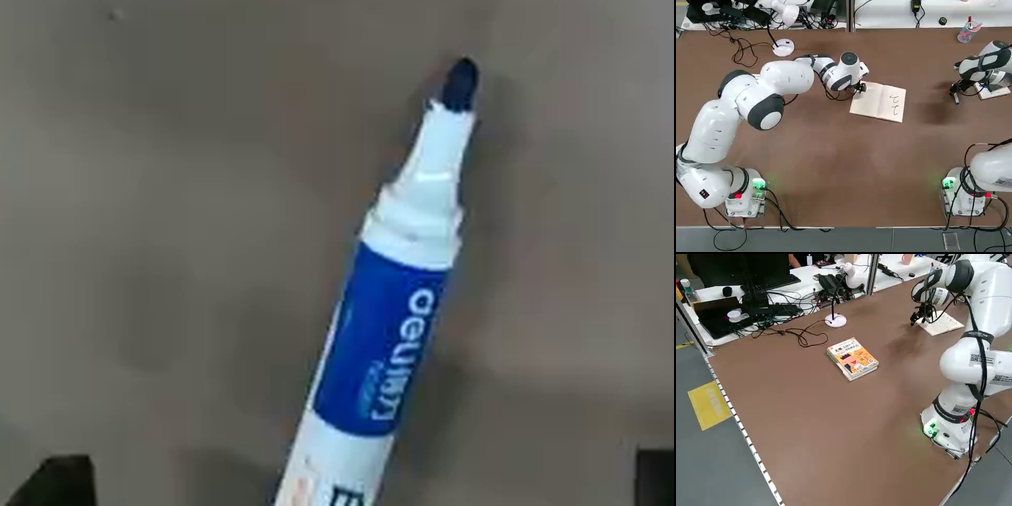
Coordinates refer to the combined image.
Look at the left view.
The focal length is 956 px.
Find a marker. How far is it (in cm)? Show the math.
Location: (350, 430)
Edge pixels: (313, 378), (401, 407)
Size in pixels = √((401 - 313)² + (407 - 378)²) = 93 px
True size ≈ 1.4 cm
Depth = focal length × true size / size in pixels = 956 × 1.4 / 93 = 14.4 cm
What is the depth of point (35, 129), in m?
0.154
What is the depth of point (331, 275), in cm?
15.3
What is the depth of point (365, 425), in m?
0.145
